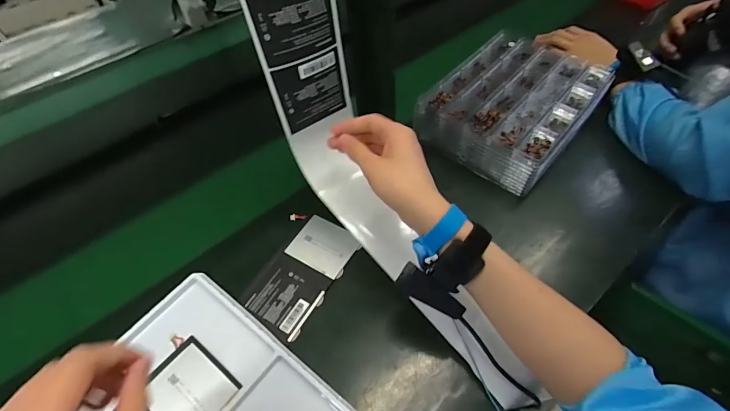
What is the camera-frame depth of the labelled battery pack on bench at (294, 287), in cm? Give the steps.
Edge pixels: (338, 226), (263, 325)
Actual size across the line of sight ≈ 16.3 cm
Size in the image = √((338 − 263)² + (325 − 226)²) = 124 px
Focal length ≈ 380 px
Depth = focal length × actual size / size in the image = 380 × 16.3 / 124 = 50.0 cm
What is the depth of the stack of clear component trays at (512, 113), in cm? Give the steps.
Edge pixels: (552, 49), (474, 173)
Actual size across the line of sight ≈ 23.5 cm
Size in the image = √((552 − 474)² + (173 − 49)²) = 146 px
Depth = focal length × actual size / size in the image = 380 × 23.5 / 146 = 61.2 cm
